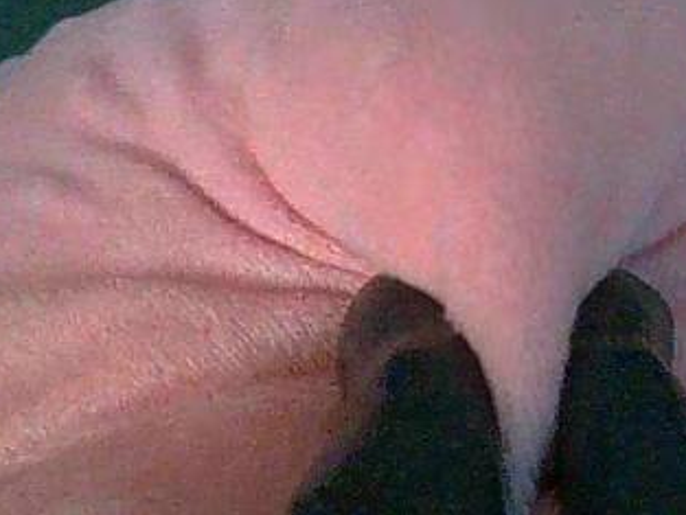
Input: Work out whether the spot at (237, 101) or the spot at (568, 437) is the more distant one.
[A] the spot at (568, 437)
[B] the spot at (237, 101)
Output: B
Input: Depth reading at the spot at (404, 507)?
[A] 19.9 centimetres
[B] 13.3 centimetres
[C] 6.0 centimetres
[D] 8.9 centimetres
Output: C
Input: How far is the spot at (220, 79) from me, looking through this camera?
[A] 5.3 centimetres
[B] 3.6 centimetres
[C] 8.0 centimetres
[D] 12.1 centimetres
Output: D
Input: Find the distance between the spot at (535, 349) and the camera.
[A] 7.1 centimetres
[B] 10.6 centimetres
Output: A
